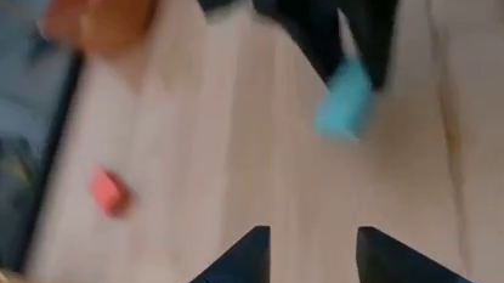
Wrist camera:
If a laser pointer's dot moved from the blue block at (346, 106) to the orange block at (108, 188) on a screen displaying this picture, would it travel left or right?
left
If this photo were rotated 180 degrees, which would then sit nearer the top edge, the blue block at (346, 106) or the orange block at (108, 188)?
the orange block
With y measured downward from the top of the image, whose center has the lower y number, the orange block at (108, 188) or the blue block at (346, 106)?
the blue block
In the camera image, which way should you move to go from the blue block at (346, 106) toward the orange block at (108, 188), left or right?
left
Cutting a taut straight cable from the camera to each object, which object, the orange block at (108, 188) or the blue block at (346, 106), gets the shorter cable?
the blue block
